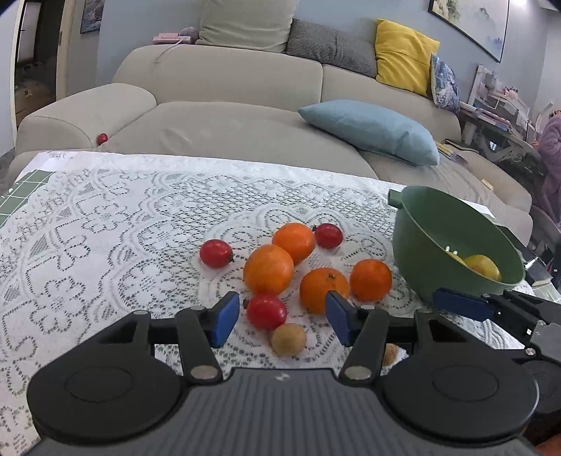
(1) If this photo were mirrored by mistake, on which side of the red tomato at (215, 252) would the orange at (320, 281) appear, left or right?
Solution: left
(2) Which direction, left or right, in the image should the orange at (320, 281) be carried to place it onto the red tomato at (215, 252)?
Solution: left
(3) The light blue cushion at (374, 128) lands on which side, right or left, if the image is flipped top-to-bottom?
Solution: right
